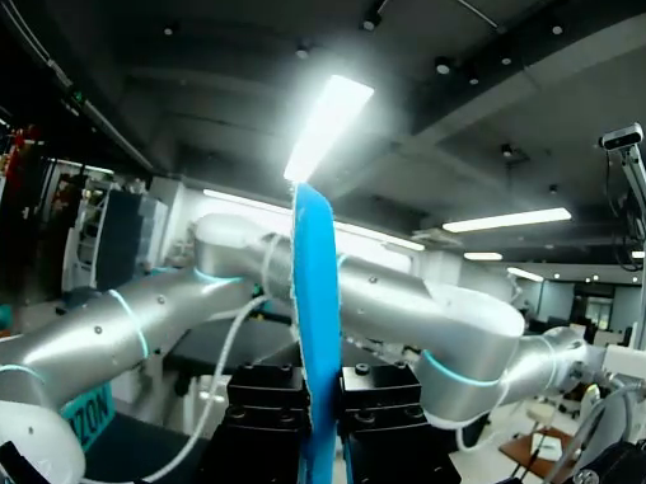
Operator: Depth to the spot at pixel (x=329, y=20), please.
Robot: About 1.77 meters.
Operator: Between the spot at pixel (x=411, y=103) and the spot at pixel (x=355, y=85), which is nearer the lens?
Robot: The spot at pixel (x=355, y=85).
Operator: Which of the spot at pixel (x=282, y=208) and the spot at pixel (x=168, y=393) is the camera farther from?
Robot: The spot at pixel (x=282, y=208).
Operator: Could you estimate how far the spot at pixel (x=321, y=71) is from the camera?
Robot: About 2.54 meters.
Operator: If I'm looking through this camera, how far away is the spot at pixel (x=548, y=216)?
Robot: About 2.55 meters.
